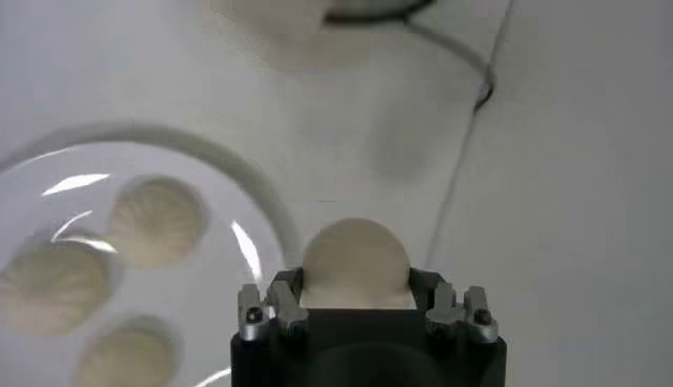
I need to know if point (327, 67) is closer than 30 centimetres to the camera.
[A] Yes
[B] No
B
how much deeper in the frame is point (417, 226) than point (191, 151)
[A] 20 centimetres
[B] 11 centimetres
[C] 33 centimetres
B
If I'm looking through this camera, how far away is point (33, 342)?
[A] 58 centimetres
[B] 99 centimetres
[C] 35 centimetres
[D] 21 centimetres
C
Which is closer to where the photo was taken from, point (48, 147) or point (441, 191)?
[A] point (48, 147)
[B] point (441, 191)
A
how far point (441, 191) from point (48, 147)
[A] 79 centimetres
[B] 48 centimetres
B
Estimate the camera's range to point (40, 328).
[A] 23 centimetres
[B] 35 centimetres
B
